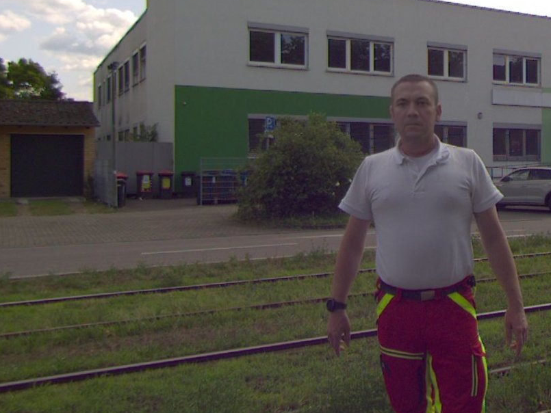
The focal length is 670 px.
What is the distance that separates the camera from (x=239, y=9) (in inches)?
1151

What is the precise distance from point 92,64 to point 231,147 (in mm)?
29549

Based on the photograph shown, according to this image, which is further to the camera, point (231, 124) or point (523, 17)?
point (523, 17)

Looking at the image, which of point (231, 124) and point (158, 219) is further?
point (231, 124)

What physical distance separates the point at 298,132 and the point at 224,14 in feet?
41.3

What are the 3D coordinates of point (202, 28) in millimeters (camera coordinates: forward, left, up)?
(28771, 2909, 7088)

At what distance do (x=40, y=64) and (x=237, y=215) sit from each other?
33.9m

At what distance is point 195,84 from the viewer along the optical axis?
28825mm

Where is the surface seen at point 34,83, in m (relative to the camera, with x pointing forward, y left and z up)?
(45.12, 14.24, 7.34)

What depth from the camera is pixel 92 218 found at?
19501 mm

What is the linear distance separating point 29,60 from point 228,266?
4044cm

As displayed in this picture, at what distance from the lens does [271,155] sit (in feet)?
57.9

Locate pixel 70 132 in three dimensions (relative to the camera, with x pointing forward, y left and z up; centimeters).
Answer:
(2790, 753, 279)

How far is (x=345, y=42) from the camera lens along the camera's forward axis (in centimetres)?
3103

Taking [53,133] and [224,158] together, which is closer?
[53,133]

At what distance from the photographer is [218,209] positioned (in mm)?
21641

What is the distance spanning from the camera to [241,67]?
2942 centimetres

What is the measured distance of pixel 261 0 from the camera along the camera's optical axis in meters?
29.5

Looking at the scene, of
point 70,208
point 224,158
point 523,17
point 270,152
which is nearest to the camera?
point 270,152

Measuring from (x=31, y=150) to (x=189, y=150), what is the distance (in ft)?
18.2

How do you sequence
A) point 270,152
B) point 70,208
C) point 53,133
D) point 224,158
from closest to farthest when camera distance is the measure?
1. point 270,152
2. point 70,208
3. point 53,133
4. point 224,158

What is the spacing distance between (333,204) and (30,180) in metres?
26.7

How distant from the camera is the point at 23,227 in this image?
1797 cm
